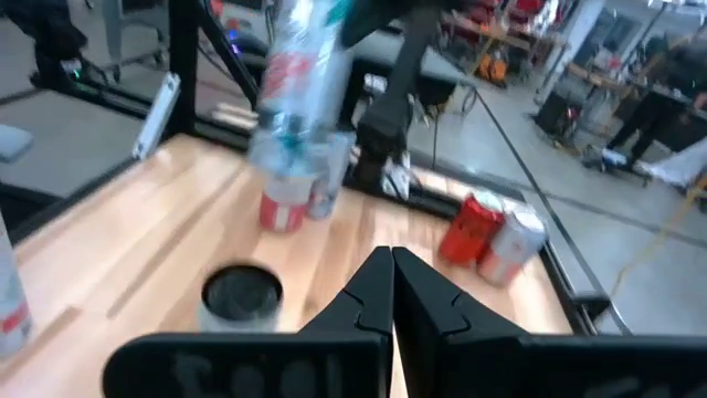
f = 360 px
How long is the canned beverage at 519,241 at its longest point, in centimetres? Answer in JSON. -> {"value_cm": 12.6}
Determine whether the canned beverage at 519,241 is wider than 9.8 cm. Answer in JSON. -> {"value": false}
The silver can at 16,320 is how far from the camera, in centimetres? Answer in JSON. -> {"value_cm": 29.6}
